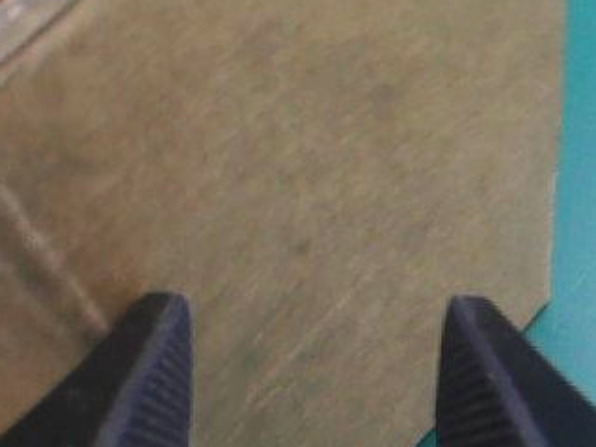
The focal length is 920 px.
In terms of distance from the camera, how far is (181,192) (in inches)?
4.62

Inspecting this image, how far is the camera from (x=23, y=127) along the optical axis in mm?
92

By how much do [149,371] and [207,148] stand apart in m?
0.031

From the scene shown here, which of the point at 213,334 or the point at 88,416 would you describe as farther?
the point at 213,334

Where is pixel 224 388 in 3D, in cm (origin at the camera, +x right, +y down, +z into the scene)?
(-1.2, 2.6, 15.0)

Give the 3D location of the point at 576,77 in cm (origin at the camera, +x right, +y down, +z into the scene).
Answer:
(8.3, -4.4, 27.3)

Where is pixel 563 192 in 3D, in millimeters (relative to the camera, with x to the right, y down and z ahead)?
(73, -9, 255)

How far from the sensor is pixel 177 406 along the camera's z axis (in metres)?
0.114

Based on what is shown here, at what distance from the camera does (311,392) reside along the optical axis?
6.92 inches

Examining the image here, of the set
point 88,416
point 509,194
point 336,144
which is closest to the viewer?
point 88,416

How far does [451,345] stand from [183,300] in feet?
0.109

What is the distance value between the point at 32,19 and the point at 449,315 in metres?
0.060

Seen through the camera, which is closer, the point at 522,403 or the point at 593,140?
the point at 522,403

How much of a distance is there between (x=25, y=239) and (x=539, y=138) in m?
0.125

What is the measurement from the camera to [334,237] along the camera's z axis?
0.502 feet

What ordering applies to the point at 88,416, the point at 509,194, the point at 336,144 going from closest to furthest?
the point at 88,416, the point at 336,144, the point at 509,194

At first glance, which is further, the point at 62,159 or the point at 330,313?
the point at 330,313

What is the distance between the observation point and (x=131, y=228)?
0.371 feet

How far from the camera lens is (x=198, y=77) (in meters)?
0.109

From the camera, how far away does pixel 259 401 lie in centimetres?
16.2

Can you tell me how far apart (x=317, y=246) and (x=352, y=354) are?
3.9 centimetres

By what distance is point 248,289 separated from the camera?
0.141 m

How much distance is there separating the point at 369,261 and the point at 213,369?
0.037 m
